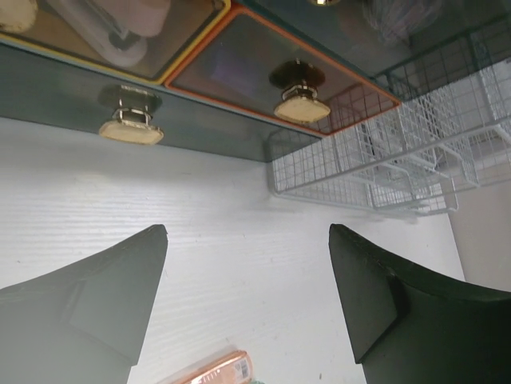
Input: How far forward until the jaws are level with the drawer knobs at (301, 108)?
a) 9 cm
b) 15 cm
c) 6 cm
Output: a
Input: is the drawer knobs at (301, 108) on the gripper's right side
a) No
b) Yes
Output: b
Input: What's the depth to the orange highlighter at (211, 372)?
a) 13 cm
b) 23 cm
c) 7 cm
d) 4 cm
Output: b
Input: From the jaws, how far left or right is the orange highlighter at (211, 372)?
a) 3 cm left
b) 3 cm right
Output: a
